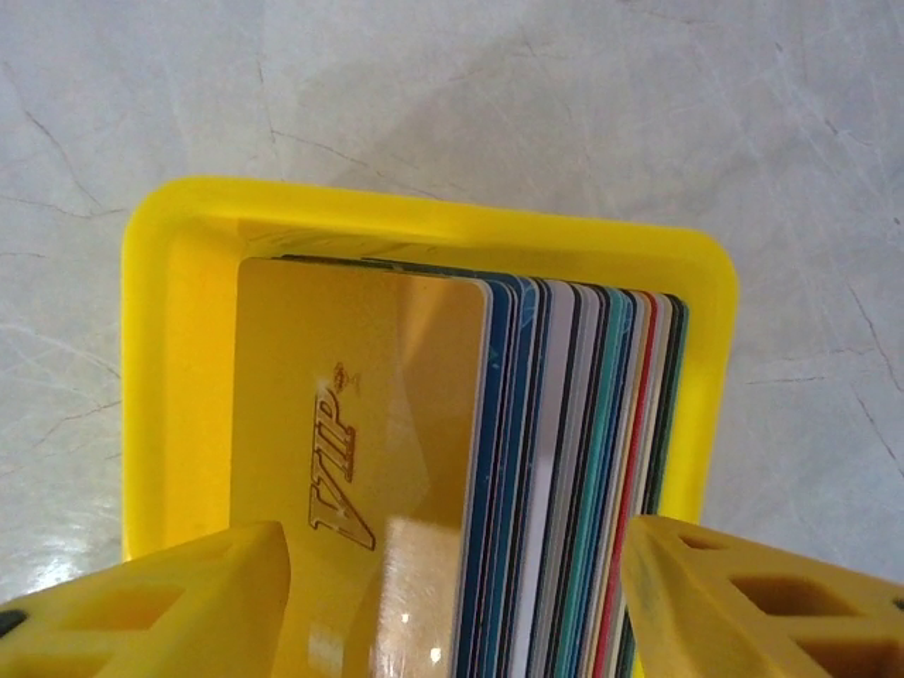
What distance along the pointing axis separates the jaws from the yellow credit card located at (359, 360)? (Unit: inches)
0.7in
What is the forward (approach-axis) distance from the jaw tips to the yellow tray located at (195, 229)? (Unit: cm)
1.0cm
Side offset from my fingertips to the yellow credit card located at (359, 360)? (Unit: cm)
left by 1.6cm
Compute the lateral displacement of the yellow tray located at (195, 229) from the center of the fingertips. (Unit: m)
left by 0.037m
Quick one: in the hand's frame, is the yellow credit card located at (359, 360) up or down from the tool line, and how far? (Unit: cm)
up by 2.7cm
